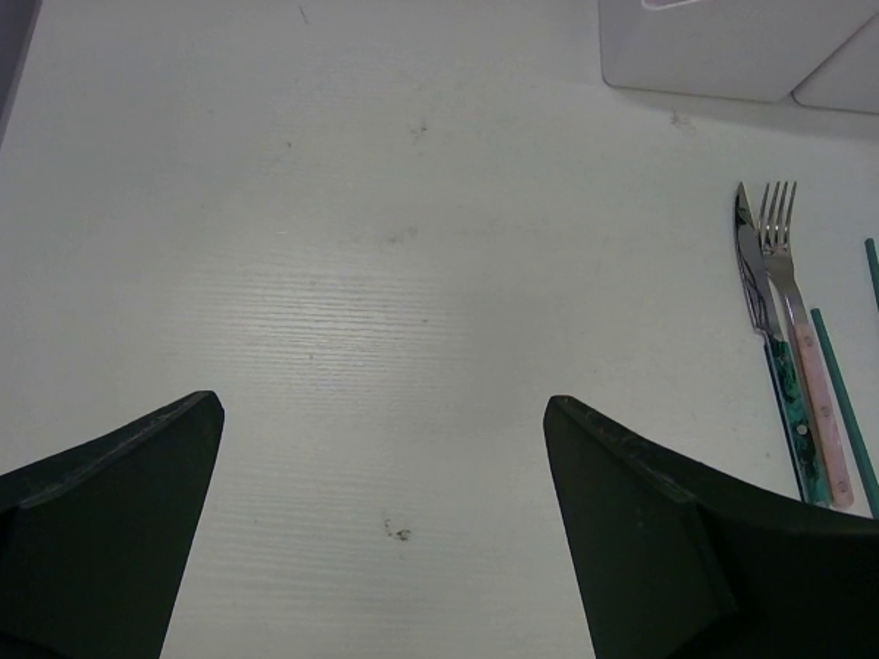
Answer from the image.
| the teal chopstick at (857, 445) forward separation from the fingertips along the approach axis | 9 cm. |
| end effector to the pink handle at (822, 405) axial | 11 cm. |
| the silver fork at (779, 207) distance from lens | 40 cm. |
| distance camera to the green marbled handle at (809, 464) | 35 cm. |
